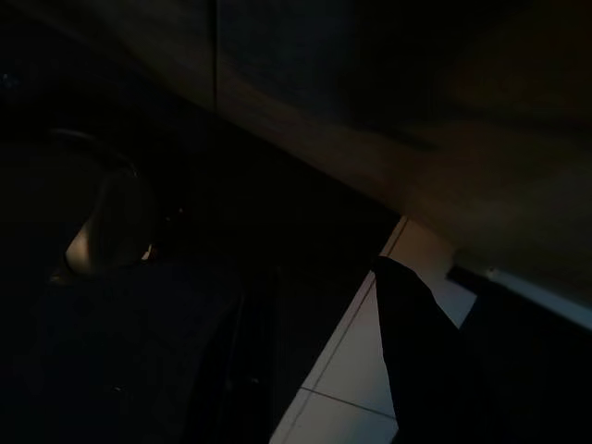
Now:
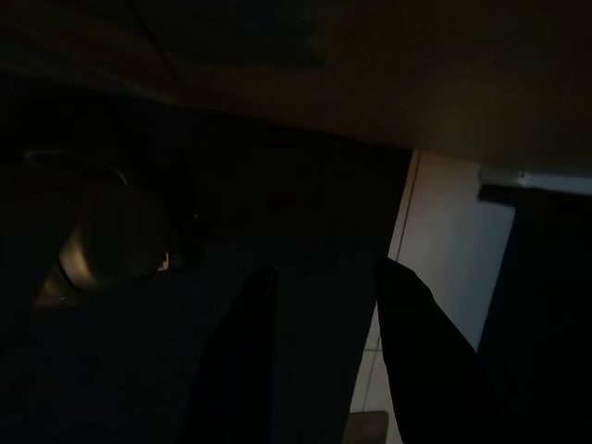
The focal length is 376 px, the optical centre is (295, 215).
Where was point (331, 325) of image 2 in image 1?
[278, 354]
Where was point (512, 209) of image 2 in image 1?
[475, 296]
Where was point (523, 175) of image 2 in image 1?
[492, 269]
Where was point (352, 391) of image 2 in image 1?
[278, 424]
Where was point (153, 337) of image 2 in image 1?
[103, 316]
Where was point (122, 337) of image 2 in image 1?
[73, 307]
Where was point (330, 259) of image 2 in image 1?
[296, 292]
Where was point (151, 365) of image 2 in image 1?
[91, 343]
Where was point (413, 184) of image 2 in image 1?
[392, 246]
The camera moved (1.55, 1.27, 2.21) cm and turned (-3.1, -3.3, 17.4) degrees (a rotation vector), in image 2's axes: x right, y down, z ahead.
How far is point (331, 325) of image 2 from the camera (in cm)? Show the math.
Match in image 1: (278, 354)
Lens distortion: small
With the camera's turn undone = (278, 354) rotated by (3.1, 3.3, -17.4) degrees = (338, 327)
Shift in x = 338 - 331 = 7 px, too small to triangulate
Estimated depth ~ 72.8 cm
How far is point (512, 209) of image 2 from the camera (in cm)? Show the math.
Match in image 1: (475, 296)
Lens distortion: small
With the camera's turn undone = (475, 296) rotated by (3.1, 3.3, -17.4) degrees = (514, 215)
Shift in y = 215 - 209 = 6 px, too small to triangulate
Estimated depth ~ 77.1 cm
